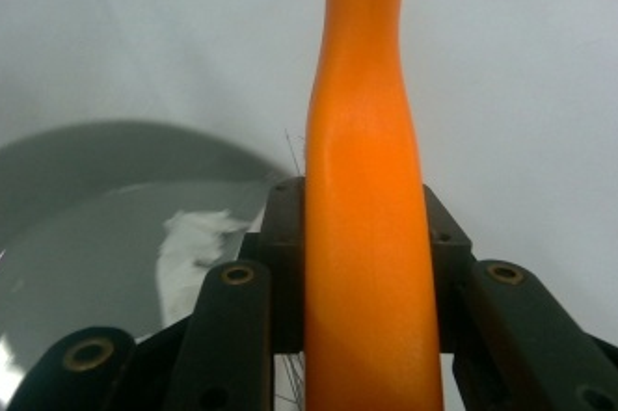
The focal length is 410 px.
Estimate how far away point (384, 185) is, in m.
0.080
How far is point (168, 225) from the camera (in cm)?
19.3
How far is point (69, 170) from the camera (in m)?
0.213
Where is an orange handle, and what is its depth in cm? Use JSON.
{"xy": [373, 354], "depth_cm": 6.6}
